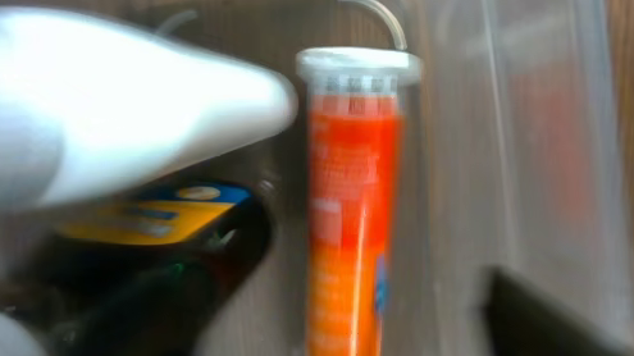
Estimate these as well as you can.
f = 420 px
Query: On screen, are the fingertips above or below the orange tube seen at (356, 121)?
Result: below
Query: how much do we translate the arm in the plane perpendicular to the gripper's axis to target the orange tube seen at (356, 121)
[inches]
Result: right 0.2 and up 0.9
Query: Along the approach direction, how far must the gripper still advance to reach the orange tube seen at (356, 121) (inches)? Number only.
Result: 1.6
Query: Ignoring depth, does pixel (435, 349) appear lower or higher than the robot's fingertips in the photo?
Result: lower
